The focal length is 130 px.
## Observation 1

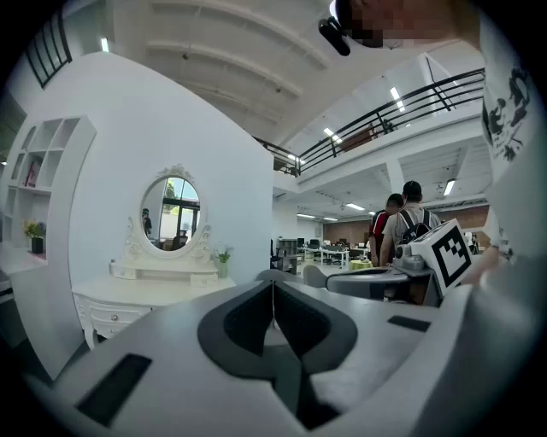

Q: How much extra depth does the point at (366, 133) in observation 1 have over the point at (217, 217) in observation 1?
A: ~129.1 cm
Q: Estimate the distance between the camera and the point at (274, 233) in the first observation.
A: ~480.0 cm
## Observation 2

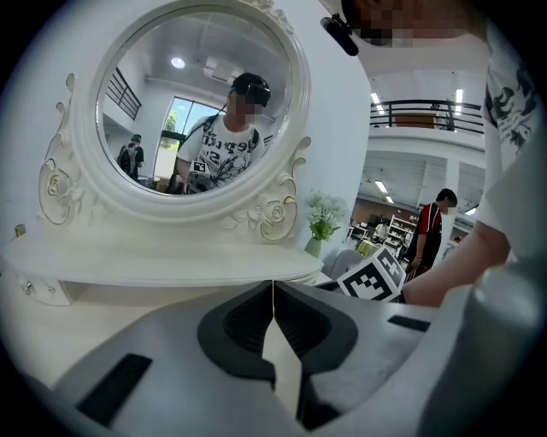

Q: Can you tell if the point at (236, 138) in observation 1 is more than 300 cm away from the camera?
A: no
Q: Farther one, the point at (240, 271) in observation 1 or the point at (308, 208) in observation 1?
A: the point at (308, 208) in observation 1
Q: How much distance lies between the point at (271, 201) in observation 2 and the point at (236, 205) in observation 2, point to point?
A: ~8.8 cm
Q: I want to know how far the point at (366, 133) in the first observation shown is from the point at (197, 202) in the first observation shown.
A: ~360.7 cm
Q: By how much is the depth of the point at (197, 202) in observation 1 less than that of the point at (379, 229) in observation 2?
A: 272.8 cm
